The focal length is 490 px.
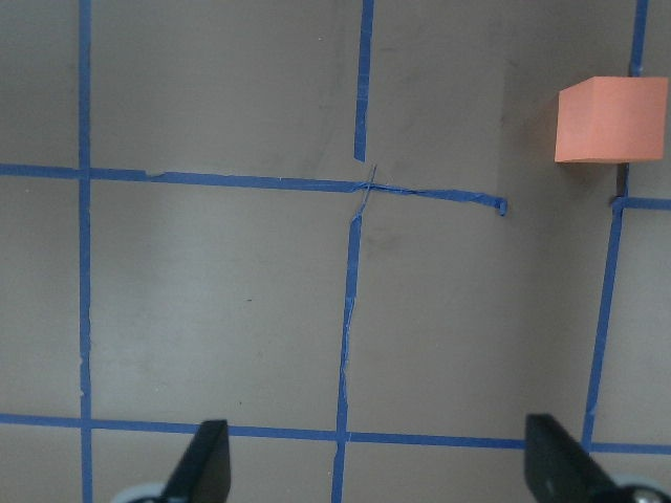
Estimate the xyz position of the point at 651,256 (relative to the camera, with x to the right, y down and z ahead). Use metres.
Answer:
(0.290, 0.003, 0.447)

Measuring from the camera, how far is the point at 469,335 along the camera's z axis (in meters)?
0.455

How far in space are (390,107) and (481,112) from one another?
8.1 centimetres

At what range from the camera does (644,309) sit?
453mm

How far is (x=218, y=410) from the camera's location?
1.521ft

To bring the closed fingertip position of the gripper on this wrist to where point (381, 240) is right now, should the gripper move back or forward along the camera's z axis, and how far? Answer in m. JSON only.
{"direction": "forward", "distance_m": 0.282}

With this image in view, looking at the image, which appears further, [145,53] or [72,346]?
[72,346]

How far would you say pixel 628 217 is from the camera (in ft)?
1.450

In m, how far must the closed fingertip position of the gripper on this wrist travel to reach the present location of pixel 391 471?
0.351

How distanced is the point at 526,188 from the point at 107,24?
0.393 metres

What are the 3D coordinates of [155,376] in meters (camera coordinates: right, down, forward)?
(-0.171, 0.116, 0.459)

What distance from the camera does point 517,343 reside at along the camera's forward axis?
1.498 feet

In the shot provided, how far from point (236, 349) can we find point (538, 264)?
290 mm

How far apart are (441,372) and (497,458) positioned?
0.104m

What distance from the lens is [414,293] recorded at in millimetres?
450

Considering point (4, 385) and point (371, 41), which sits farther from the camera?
point (4, 385)

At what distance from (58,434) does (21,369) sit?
72 mm

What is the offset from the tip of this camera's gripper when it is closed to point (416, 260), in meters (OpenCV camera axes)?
(0.061, -0.051, 0.285)

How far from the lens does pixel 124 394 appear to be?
461 millimetres

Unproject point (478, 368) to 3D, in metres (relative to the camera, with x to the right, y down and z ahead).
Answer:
(0.134, 0.109, 0.460)

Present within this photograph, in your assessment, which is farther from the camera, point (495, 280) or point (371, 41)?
point (495, 280)

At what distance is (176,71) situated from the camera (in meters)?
0.422

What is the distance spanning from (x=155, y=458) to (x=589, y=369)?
424 mm

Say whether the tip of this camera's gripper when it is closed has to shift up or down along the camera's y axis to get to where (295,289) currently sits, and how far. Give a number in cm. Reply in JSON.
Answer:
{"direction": "up", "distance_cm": 2.4}

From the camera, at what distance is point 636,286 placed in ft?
1.477
